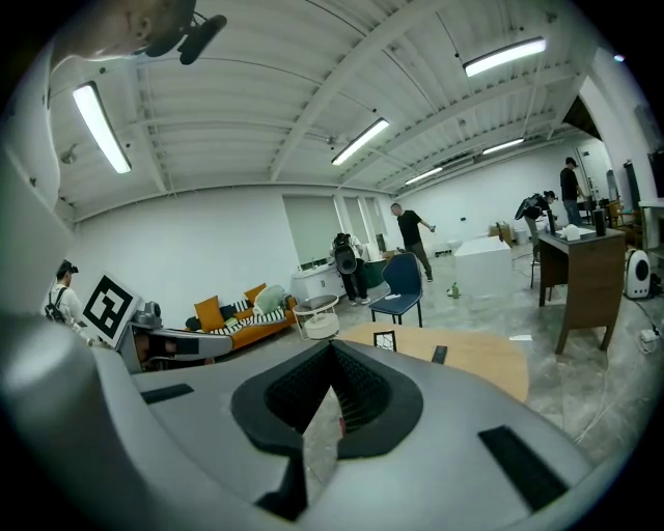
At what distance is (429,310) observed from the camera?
1782 mm

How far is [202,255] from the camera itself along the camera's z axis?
2067 millimetres

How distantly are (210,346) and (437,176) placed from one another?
6.241 metres

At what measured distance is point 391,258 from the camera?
1.614 m

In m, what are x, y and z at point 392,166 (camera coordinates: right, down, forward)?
(1.711, -2.699, 3.800)

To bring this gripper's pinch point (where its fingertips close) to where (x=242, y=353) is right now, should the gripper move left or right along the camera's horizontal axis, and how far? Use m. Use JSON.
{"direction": "left", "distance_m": 1.199}

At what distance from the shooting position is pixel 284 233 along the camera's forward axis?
2.988 meters

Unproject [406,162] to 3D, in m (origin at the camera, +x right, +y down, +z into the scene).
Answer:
(2.068, -2.788, 3.646)

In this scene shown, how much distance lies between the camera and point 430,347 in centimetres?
61.8

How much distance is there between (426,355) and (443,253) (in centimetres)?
577.9

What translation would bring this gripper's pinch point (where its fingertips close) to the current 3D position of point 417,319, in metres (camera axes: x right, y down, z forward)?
(1.036, 0.632, 1.562)

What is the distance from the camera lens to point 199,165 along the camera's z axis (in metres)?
1.782

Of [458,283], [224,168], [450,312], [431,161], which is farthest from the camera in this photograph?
[431,161]

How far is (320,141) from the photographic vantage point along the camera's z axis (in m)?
2.292

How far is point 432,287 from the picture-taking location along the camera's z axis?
2466 millimetres

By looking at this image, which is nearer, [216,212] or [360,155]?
[216,212]

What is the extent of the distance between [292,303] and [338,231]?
2.445 m

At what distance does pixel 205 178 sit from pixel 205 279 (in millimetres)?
1719

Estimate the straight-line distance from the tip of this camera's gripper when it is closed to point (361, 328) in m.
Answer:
1.022

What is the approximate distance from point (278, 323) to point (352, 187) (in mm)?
3925

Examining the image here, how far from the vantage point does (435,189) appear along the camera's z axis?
4566mm

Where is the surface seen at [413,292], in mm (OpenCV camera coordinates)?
(786, 290, 1384)

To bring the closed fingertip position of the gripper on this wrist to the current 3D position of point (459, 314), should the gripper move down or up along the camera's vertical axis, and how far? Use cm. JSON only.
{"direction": "down", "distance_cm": 53.8}

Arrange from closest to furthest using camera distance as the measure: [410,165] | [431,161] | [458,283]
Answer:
[458,283] → [431,161] → [410,165]

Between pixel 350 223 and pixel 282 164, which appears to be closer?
pixel 282 164

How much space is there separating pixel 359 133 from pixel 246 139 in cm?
186.3

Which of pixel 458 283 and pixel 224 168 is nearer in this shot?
pixel 458 283
